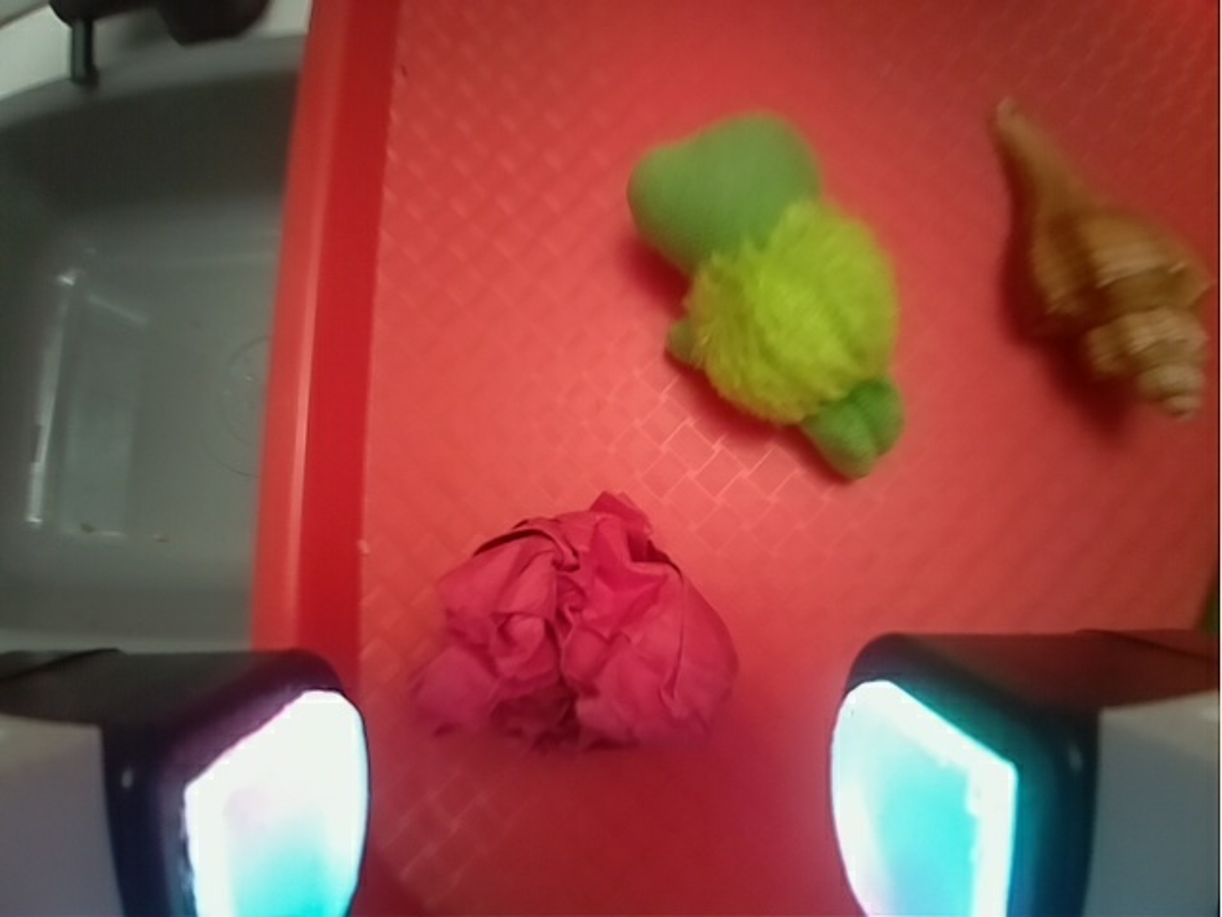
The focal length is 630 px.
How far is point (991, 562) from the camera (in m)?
0.135
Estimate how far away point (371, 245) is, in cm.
15.4
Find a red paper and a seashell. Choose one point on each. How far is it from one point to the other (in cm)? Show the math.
Red paper: at (581, 629), depth ≈ 10.2 cm
Seashell: at (1108, 287), depth ≈ 11.8 cm
Difference in the image plane ≈ 12.3 cm
Depth difference = 11.8 − 10.2 = 1.6 cm
Total distance = √(difference in the image plane² + depth difference²) = √(12.3² + 1.6²) = 12.4 cm
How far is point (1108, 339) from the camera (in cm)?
12.2
